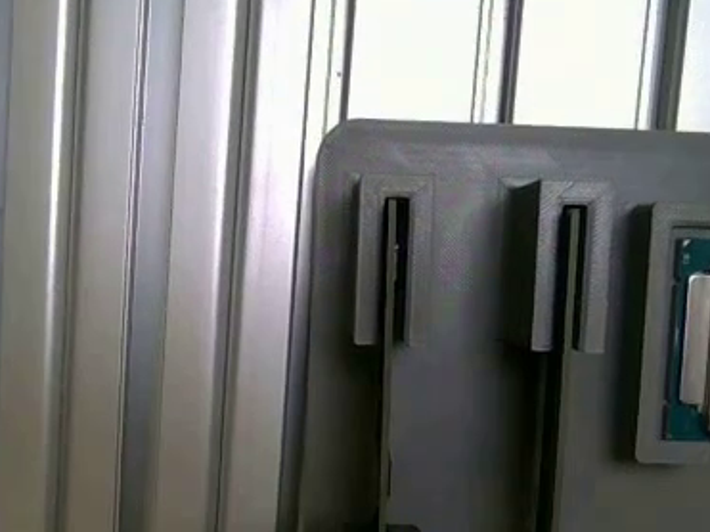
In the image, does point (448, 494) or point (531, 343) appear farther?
point (448, 494)

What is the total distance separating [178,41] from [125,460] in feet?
0.34

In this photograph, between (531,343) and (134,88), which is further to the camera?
(134,88)

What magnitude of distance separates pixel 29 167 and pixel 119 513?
0.09 meters

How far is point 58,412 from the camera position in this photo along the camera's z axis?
17.9cm

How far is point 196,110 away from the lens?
18.1 centimetres

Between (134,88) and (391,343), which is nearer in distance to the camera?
(391,343)

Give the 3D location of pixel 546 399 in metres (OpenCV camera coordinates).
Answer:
(0.043, 0.030, 0.171)

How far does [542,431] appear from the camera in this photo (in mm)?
172

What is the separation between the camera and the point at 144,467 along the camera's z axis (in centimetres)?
18.0

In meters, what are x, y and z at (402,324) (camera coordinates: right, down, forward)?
(0.010, 0.012, 0.157)

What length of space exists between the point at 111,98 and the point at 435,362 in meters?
0.10

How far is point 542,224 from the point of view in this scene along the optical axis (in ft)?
0.50

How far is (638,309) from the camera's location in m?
0.17

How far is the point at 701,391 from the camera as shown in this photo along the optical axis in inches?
6.51

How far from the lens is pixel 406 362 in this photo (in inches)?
6.89

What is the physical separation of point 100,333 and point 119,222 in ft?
0.09

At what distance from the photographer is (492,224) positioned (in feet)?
0.58

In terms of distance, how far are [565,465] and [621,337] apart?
0.03 m

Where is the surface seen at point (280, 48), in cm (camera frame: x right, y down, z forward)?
(-1.8, -5.1, 18.2)

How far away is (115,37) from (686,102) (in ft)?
0.45
